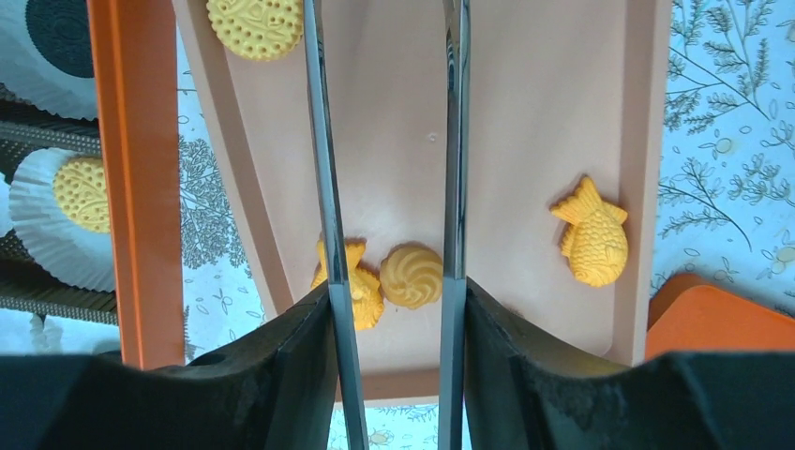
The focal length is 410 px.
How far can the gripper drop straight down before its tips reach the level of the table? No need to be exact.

about 11 cm

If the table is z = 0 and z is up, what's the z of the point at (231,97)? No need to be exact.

about 2 cm

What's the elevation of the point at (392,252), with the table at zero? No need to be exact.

about 2 cm

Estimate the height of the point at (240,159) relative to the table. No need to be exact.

about 3 cm

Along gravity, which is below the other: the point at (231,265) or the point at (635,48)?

the point at (231,265)

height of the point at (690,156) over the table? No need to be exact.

about 0 cm

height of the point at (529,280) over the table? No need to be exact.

about 2 cm

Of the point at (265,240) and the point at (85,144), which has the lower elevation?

the point at (265,240)

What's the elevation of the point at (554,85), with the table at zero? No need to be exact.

about 2 cm

